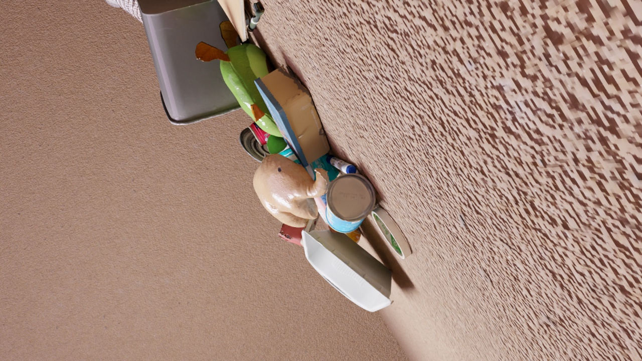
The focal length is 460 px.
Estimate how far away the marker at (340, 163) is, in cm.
74.3
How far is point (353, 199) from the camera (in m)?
0.706
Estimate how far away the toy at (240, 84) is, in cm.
83.8
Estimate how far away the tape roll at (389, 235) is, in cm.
69.1
